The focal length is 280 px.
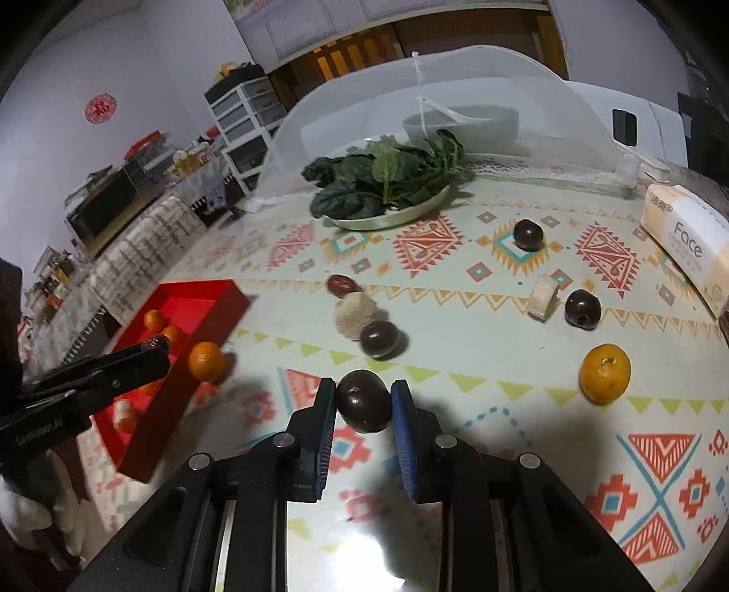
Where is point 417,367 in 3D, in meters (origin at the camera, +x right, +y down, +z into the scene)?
(0.037, 0.035, 0.178)

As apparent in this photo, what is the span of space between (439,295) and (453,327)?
3.4 cm

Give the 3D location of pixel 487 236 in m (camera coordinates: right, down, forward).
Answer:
(0.121, -0.074, 0.241)

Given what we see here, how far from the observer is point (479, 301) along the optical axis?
19.6 cm

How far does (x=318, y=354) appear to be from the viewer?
0.700ft

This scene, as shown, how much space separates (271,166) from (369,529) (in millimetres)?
587

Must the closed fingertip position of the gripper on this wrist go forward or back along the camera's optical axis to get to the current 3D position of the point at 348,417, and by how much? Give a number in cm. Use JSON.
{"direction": "back", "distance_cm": 2.0}

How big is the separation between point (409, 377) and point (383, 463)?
5.8cm

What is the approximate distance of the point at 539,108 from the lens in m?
0.24

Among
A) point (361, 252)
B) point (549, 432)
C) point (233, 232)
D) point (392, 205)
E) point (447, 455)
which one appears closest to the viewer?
point (447, 455)

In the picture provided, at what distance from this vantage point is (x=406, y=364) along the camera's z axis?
18.3cm

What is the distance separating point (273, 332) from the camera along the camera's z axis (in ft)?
0.82

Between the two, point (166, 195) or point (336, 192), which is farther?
point (166, 195)

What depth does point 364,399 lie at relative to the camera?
0.11 m

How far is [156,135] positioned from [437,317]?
1983 millimetres

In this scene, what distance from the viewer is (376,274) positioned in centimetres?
25.5

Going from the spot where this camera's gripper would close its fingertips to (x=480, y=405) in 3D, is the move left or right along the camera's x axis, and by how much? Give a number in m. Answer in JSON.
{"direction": "right", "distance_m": 0.068}

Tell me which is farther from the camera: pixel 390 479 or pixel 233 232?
pixel 233 232

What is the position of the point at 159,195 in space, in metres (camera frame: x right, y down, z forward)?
(-1.085, -0.642, 1.121)

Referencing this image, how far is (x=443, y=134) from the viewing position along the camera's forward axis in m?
0.28

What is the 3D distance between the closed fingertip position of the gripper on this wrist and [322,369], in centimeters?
7.9

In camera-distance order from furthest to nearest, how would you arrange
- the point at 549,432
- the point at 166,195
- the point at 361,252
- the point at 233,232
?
the point at 166,195
the point at 233,232
the point at 361,252
the point at 549,432

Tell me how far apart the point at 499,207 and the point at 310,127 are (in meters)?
0.39

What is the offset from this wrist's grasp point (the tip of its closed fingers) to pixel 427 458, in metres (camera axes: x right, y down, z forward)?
(0.019, 0.007, -0.055)

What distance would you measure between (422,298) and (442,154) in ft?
0.64

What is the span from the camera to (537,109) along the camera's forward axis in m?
0.24

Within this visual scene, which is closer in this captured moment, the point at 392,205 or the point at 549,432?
the point at 549,432
